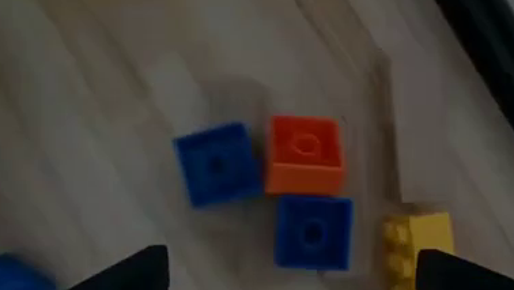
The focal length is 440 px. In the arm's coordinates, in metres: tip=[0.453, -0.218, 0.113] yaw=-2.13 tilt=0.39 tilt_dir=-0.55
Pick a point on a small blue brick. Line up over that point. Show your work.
Small blue brick: pixel (219, 164)
Where the gripper would land: (281, 236)
Error right in the picture ~ -0.028 m
Error up in the picture ~ 0.032 m
Picture right, in the arm's axes = (cos(yaw), sin(yaw)) = (cos(-2.13), sin(-2.13)) = (-0.531, -0.848)
Picture up, in the arm's axes = (-sin(yaw), cos(yaw)) = (0.848, -0.531)
Move = error right * picture right + error up * picture up = -0.028 * (-0.531, -0.848) + 0.032 * (0.848, -0.531) = (0.042, 0.007) m
Target = tip + move = (0.453, -0.218) + (0.042, 0.007) = (0.495, -0.211) m
Length of the move = sqrt(0.042**2 + 0.007**2) = 0.043 m
Lined up before the move (within 0.02 m)? 0.043 >= 0.02, so no
